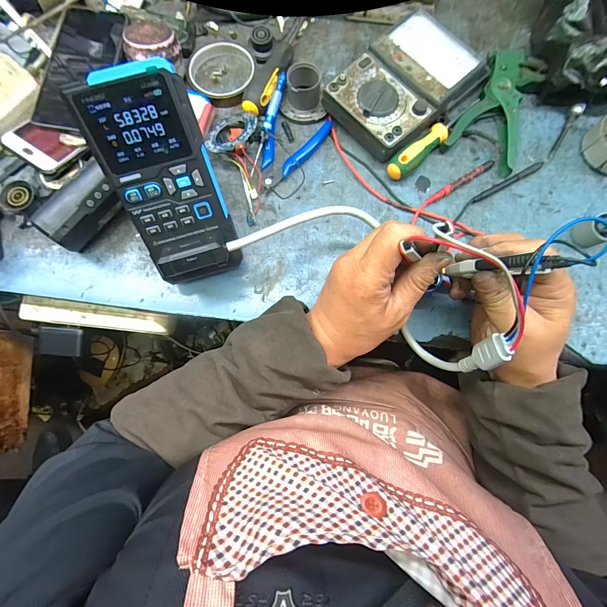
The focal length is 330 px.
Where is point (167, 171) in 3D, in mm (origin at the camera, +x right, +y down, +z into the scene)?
(-118, -114, 281)

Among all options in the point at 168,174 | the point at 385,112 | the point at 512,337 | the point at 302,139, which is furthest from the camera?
the point at 302,139

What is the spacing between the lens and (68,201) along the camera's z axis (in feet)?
1.078

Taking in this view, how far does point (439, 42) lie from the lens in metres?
0.389

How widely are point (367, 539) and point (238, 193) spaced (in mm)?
356

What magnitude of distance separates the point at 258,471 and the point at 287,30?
1.735 ft

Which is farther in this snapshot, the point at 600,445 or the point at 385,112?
the point at 600,445

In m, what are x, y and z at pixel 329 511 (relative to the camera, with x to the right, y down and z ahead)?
(0.014, 0.112, 0.175)

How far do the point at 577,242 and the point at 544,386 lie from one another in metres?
0.197

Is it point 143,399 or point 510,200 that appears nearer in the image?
point 143,399

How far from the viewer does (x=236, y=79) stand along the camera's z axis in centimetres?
42.8

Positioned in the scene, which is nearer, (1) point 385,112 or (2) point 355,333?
(2) point 355,333

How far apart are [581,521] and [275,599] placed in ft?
1.046

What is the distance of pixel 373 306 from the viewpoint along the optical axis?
25.5 cm

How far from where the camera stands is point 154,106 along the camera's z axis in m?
0.255

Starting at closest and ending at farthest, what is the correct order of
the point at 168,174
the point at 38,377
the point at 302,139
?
the point at 168,174, the point at 302,139, the point at 38,377

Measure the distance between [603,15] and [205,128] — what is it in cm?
48.5

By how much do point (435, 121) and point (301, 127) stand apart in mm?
164

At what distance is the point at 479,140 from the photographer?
0.405m

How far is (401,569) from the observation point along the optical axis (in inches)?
6.73

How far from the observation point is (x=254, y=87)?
15.14 inches

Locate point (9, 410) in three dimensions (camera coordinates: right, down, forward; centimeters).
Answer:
(-45.9, 16.7, 50.9)

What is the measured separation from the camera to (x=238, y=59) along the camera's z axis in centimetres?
43.3
